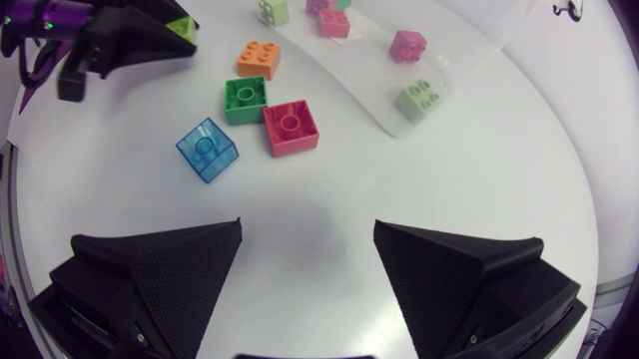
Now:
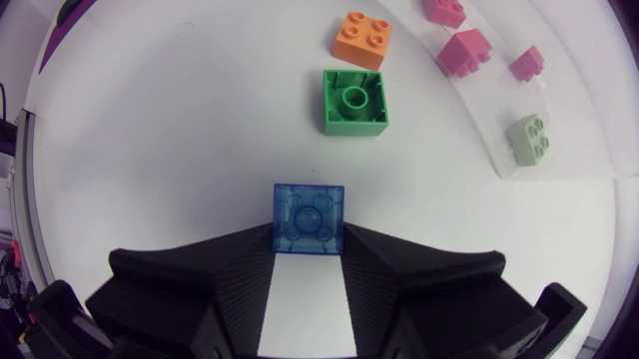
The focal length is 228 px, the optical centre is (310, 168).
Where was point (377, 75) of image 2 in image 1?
[262, 77]
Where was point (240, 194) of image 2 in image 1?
[172, 175]
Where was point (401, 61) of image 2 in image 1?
[291, 70]
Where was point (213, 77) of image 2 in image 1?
[158, 101]
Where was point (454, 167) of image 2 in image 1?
[340, 135]
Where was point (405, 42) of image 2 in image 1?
[296, 57]
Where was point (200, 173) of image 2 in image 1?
[146, 165]
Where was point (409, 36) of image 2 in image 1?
[300, 52]
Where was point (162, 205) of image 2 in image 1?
[119, 193]
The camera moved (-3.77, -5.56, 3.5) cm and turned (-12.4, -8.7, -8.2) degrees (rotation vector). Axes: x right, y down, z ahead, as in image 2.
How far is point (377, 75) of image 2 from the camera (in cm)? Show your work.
Match in image 1: (262, 77)
Lens distortion: too large to triangulate
Depth by eye ≈ 11.1 cm
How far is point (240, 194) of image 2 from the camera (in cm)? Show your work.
Match in image 1: (172, 175)
Lens distortion: too large to triangulate
Depth by eye ≈ 12.3 cm
